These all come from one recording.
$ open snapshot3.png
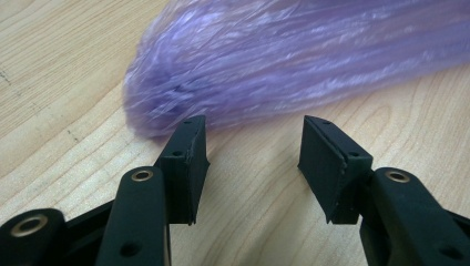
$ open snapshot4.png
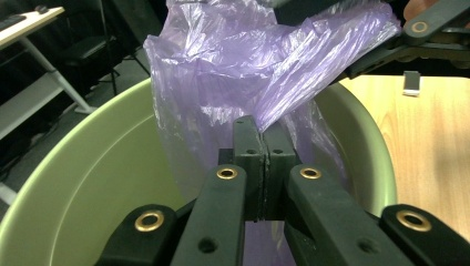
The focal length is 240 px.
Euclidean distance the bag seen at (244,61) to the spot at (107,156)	0.150 m
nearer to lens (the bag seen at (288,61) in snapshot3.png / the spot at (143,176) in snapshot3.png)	the spot at (143,176) in snapshot3.png
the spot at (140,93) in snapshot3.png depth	0.117 m
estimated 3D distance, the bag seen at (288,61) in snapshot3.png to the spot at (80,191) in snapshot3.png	0.121 m
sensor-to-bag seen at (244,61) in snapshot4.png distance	0.128 m
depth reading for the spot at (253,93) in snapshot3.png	0.116 m
